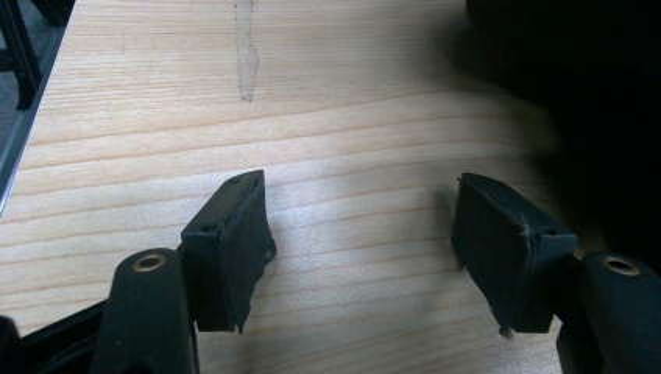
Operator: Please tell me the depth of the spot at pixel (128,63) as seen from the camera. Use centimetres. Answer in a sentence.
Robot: The estimated depth of the spot at pixel (128,63) from the camera is 14.3 cm.
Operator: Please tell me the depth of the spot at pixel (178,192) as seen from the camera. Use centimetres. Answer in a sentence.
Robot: The estimated depth of the spot at pixel (178,192) from the camera is 11.4 cm.
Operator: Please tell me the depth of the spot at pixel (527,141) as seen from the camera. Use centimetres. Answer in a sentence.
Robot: The estimated depth of the spot at pixel (527,141) from the camera is 12.7 cm.
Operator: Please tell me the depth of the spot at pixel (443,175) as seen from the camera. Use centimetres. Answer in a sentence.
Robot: The estimated depth of the spot at pixel (443,175) from the camera is 11.9 cm.
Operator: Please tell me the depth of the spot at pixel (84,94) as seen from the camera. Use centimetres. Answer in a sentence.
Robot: The estimated depth of the spot at pixel (84,94) from the camera is 13.4 cm.
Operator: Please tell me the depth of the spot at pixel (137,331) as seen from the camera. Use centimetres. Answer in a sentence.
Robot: The estimated depth of the spot at pixel (137,331) from the camera is 4.9 cm.
